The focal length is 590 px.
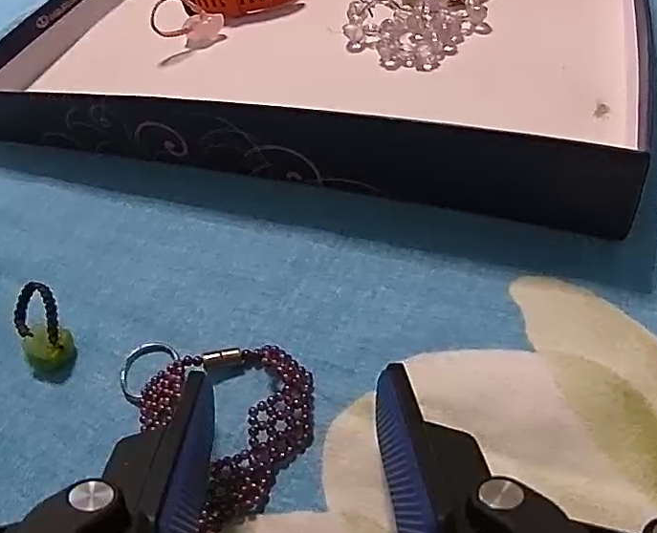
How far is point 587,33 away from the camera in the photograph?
0.708 ft

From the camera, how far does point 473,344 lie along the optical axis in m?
0.142

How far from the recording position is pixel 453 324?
0.147m

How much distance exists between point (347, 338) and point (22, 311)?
0.100 m

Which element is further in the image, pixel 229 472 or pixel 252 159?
pixel 252 159

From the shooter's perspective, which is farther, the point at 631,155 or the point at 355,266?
the point at 355,266

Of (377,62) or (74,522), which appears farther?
(377,62)

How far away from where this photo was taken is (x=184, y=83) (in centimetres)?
24.4

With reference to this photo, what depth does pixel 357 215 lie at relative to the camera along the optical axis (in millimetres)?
176

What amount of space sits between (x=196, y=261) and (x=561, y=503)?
0.123 metres

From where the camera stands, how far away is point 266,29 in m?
0.260

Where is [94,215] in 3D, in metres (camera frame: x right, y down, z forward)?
(-0.084, -0.018, 0.200)

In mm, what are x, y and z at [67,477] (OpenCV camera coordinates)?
(-68, 56, 137)

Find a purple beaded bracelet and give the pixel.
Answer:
(275,423)

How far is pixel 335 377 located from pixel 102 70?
21.5 centimetres

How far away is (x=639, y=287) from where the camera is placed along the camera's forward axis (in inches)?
5.56

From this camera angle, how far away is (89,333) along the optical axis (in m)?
0.166

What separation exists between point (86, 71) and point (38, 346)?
0.177 meters
